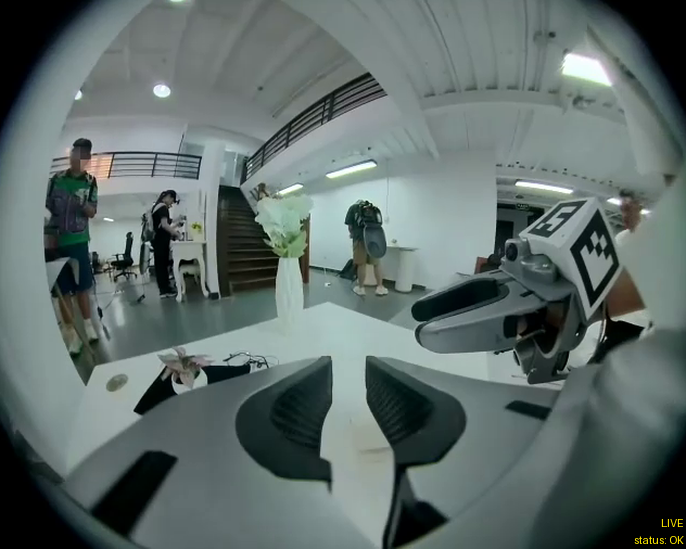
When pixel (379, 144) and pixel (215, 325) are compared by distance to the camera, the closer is pixel (215, 325).
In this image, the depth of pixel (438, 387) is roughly 0.06 meters.
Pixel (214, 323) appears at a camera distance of 1.33 meters.
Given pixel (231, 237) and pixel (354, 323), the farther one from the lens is pixel (231, 237).
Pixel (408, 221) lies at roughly 2.80 meters from the camera.
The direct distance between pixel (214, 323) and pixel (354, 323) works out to 1.55 meters.
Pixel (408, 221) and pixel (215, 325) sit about 3.18 meters from each other.
